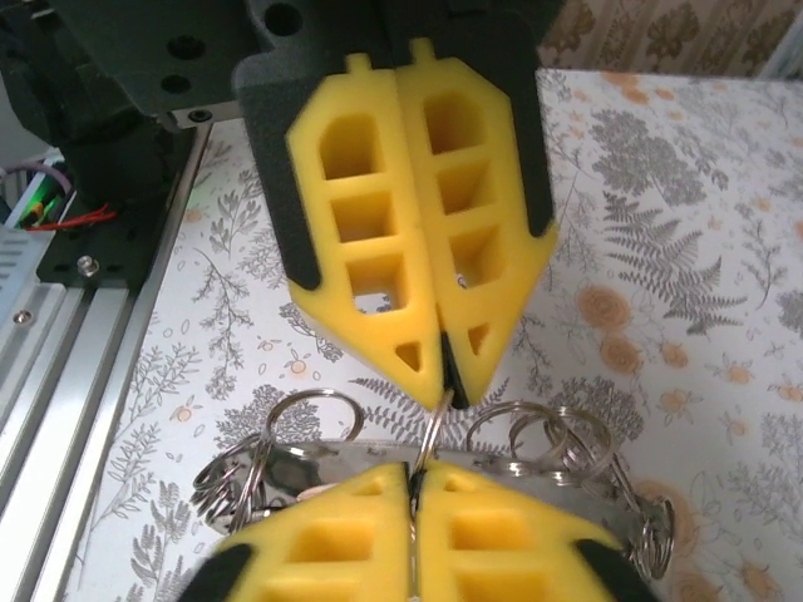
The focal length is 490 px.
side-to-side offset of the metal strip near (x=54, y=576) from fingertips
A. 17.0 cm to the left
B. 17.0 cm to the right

A

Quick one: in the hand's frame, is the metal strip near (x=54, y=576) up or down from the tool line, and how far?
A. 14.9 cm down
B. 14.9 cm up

A

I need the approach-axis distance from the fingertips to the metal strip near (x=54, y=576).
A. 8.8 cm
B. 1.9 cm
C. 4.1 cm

A

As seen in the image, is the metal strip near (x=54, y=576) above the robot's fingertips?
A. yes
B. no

B

